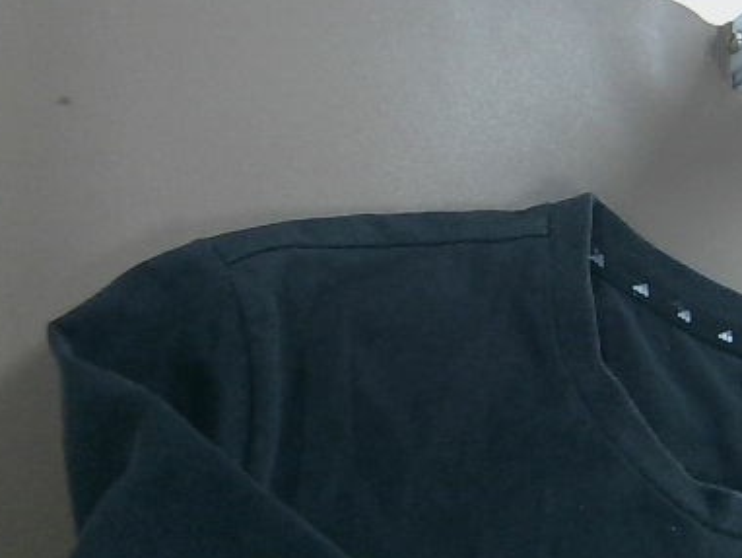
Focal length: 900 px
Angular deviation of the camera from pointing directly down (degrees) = 25
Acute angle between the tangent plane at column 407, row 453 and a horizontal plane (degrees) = 1
